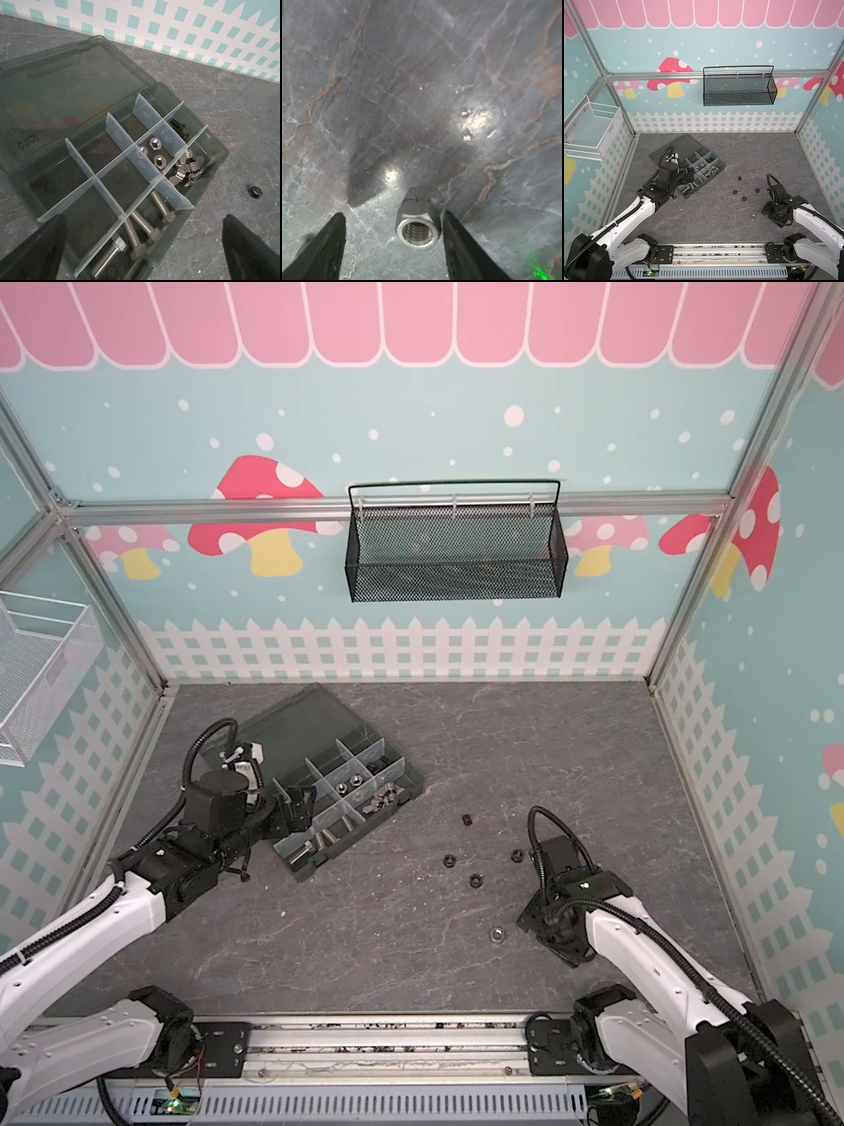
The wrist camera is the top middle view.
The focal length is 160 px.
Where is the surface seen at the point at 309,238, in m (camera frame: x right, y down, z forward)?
(-0.088, 0.073, 0.111)

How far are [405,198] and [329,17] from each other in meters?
0.095

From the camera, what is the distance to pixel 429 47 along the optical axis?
2.62 inches

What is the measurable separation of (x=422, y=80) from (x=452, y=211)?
73 millimetres

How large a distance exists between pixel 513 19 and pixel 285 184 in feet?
0.481

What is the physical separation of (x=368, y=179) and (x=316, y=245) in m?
0.038

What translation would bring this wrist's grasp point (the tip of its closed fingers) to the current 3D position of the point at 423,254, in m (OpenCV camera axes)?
(0.019, 0.028, 0.020)

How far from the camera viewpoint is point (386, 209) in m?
0.099

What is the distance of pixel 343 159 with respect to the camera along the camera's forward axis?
0.086 meters

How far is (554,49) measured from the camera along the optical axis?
70 millimetres

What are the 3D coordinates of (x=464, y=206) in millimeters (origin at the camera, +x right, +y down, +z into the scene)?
(23, 36, 98)

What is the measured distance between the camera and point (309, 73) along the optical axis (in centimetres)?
6.8

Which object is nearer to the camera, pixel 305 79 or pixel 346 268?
pixel 305 79

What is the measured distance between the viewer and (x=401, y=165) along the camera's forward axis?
0.288 feet

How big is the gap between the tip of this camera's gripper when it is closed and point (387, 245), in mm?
30

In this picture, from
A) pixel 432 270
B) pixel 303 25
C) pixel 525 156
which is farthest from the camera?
pixel 432 270

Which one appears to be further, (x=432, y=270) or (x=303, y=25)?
(x=432, y=270)

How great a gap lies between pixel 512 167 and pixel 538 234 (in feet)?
0.153

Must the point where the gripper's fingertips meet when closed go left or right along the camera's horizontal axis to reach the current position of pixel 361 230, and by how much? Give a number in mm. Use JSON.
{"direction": "left", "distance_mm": 25}

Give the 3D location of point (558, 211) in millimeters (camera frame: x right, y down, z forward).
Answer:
(71, 35, 99)

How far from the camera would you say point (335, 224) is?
0.076 meters

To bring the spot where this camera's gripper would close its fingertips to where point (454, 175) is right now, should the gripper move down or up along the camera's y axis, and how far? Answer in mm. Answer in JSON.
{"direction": "up", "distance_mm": 29}

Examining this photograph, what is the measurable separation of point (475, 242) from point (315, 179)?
0.308ft

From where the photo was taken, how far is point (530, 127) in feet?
0.267

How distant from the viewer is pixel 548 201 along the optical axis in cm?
9.7

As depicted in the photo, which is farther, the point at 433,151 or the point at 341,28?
the point at 433,151

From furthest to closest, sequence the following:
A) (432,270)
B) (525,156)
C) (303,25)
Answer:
(432,270) > (525,156) > (303,25)
